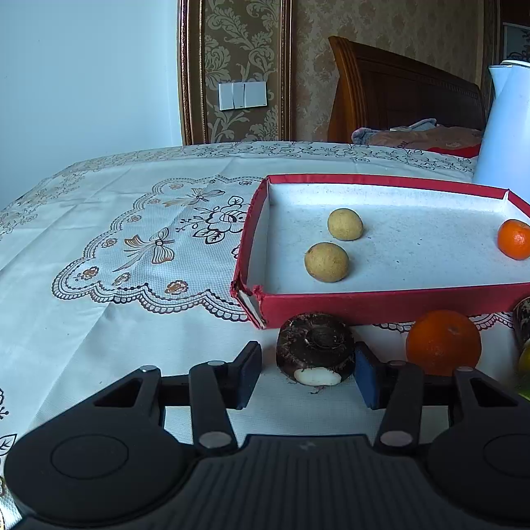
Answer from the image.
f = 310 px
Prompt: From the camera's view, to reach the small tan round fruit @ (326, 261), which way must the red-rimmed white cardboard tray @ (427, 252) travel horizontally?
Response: Left

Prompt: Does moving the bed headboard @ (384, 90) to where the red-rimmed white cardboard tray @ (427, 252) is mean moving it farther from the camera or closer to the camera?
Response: Closer

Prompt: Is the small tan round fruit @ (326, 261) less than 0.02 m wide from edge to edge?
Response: No

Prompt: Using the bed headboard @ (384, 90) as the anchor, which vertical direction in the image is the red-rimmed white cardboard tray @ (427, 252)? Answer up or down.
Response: Down

